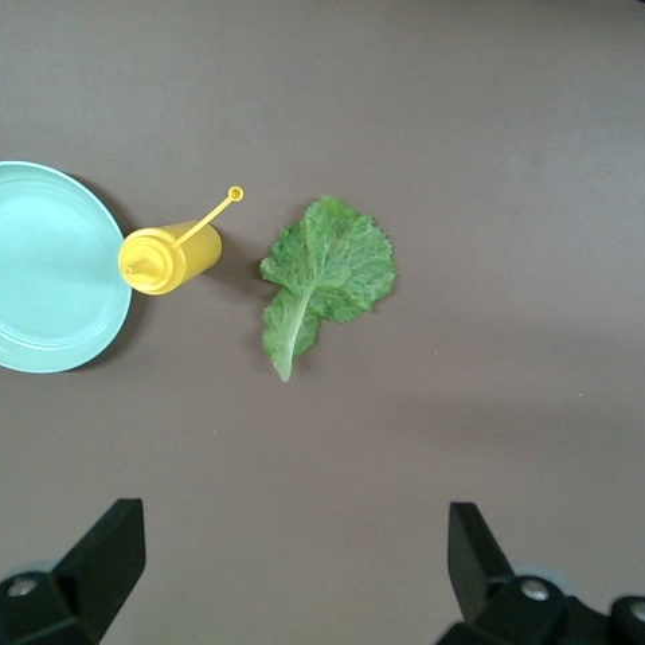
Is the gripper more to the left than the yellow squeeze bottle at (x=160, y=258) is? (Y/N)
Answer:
N
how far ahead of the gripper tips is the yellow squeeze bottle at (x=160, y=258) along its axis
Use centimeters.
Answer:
20.1 centimeters
